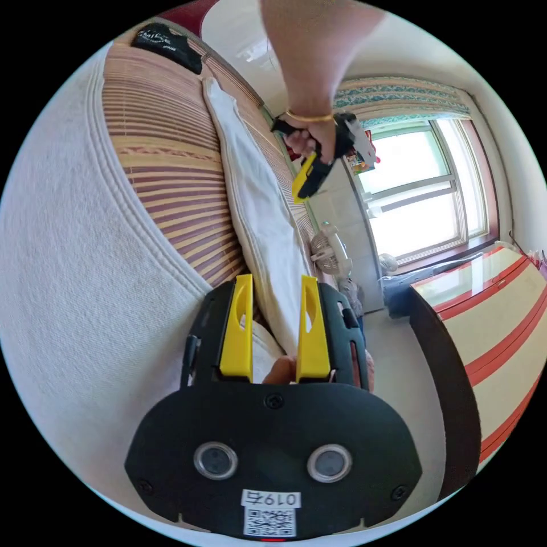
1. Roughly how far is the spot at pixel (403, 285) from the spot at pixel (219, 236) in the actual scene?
Close to 196.2 centimetres.
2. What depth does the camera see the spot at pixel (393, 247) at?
Roughly 195.1 centimetres from the viewpoint.
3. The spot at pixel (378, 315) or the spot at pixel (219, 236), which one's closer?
The spot at pixel (219, 236) is closer.
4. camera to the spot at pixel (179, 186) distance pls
About 14.3 centimetres from the camera.
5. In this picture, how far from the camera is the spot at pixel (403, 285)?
That's 144.0 centimetres.
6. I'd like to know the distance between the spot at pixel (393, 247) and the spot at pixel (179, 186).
Just about 261.9 centimetres.
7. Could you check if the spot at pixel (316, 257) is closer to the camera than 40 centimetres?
No.
